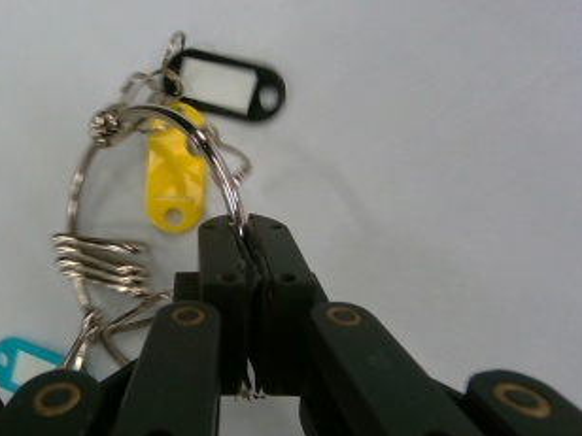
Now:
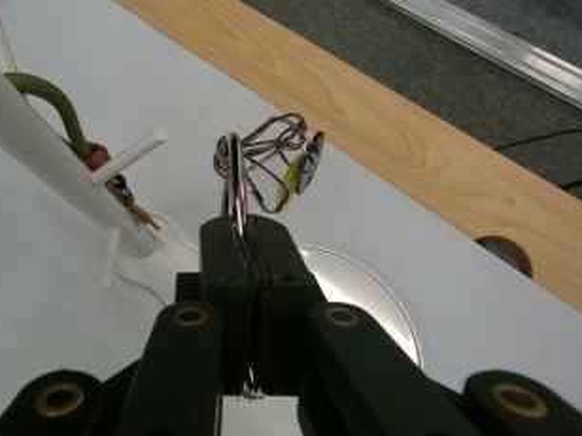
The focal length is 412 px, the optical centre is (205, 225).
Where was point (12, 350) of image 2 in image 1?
out of view
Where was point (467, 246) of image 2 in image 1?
out of view
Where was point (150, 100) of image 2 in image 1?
out of view
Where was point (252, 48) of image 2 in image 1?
out of view
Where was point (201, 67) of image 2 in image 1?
out of view
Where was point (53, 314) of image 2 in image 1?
out of view
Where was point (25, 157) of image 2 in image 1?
out of view
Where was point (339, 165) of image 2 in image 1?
out of view
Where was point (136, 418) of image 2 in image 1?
on the gripper
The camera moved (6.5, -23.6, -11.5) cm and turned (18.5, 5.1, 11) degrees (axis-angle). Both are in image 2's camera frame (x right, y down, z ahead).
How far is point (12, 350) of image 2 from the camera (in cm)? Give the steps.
Same point in image 1: out of view, so can't triangulate
Estimated depth: about 33.3 cm
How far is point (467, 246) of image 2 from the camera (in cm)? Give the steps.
Same point in image 1: out of view, so can't triangulate
Estimated depth: about 30.6 cm
